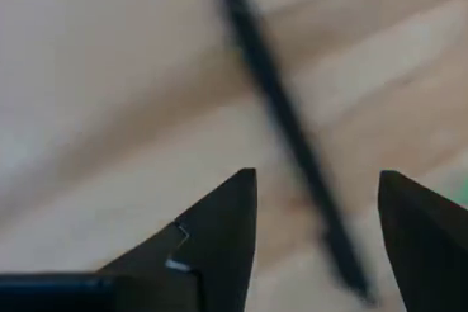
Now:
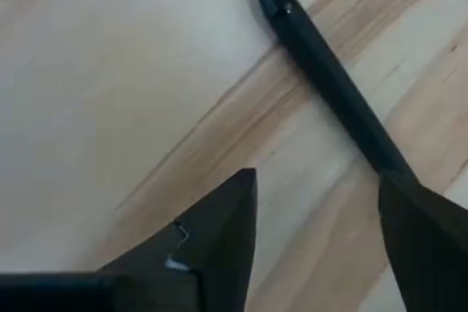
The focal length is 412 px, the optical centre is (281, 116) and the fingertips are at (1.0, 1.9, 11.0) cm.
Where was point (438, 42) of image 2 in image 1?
[393, 73]
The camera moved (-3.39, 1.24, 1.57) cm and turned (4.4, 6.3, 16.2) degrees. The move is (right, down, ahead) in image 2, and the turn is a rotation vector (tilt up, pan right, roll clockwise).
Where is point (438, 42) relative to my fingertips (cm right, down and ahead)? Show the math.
Match in image 1: (393, 73)
Lens distortion: small
Without the rotation = (393, 73) rotated by (-4.4, -6.3, -16.2) degrees = (334, 83)
Disparity in x = 334 - 438 = -104 px
Pixels from centre = 334 - 281 = 53 px
Depth = (focal length × move right - pixels from centre × move ahead) / disparity = (412 × (-3.39) - 53 × 1.57) / (-104) = (-1396.68 - 83.21) / (-104) = -1479.89 / (-104) = 14.2 cm
Right of the camera = (x - centre x) × depth / focal length = (438 - 281) × 14.2 / 412 = 5.4 cm
Down from the camera = (y - centre y) × depth / focal length = (42 - 116) × 14.2 / 412 = -2.6 cm
Offset = (right, down, depth) - fingertips = (5.4, -2.6, 14.2) - (1.0, 1.9, 11.0) = (4.4, -4.5, 3.2) cm
Would the fingertips close on that exact spot? no
